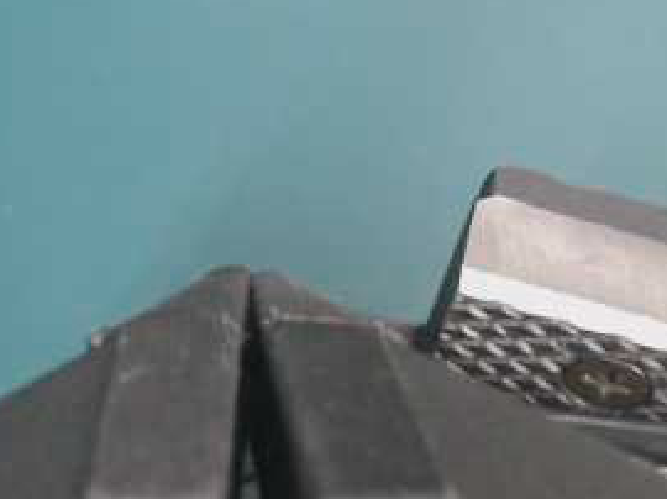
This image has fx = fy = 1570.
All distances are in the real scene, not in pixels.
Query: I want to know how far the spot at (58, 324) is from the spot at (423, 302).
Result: roughly 6.1 centimeters
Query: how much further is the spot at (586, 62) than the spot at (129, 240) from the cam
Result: roughly 4.7 centimeters
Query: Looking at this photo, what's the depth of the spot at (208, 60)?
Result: roughly 28.7 centimeters
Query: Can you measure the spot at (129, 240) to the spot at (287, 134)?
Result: roughly 3.8 centimeters
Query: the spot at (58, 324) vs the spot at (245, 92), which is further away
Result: the spot at (245, 92)
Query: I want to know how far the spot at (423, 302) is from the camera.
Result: roughly 26.5 centimeters
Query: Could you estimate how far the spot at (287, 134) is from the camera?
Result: roughly 28.0 centimeters
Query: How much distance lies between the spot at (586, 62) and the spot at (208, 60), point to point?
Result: roughly 7.3 centimeters
